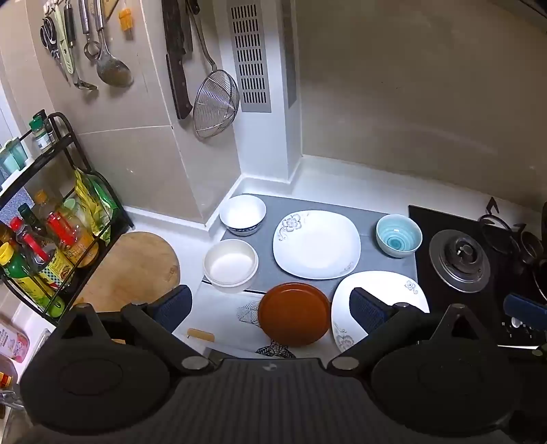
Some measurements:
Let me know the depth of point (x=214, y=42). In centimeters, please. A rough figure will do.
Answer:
Looks like 47 cm.
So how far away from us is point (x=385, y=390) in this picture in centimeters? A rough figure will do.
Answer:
Close to 5 cm.
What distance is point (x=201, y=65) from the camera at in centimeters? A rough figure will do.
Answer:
The depth is 43 cm.
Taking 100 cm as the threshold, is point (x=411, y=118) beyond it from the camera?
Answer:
no
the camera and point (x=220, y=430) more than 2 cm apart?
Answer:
yes
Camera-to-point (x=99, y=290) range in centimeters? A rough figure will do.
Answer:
I'd say 57 cm.
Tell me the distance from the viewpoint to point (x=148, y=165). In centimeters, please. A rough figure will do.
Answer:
I'd estimate 54 cm.
